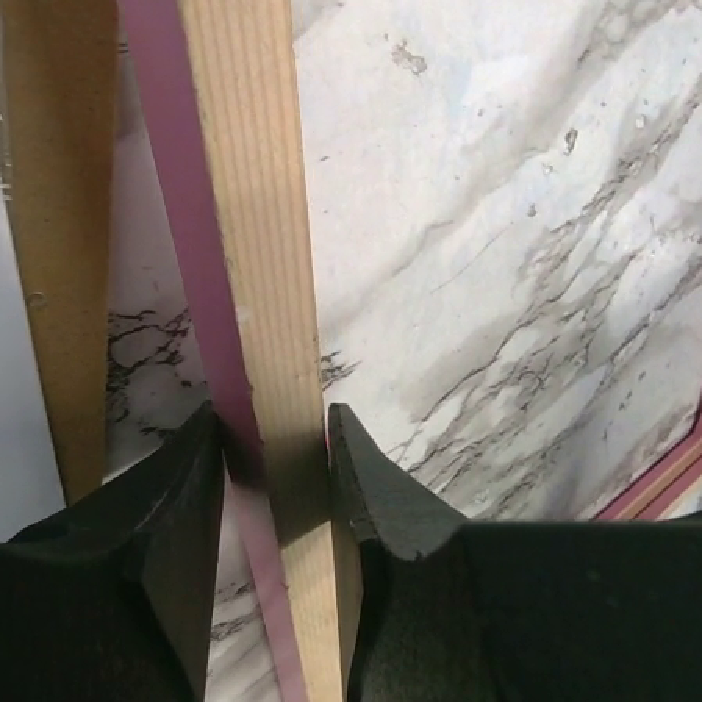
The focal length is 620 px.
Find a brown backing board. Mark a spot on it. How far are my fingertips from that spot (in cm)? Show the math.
Where the fingertips would meet: pixel (277, 416), depth ≈ 14.9 cm
Brown backing board: pixel (58, 7), depth ≈ 9.8 cm
Ahead = object depth - fingertip depth = 9.8 - 14.9 = -5.1 cm
Right of the fingertips ≈ -3.3 cm
Down from the fingertips ≈ -7.3 cm
Distance = sqrt(ahead^2 + right^2 + down^2) = sqrt((-5.1)^2 + (-3.3)^2 + (-7.3)^2) = 9.5 cm
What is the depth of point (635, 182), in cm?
23.1
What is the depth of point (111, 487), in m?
0.092
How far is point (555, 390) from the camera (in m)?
0.261
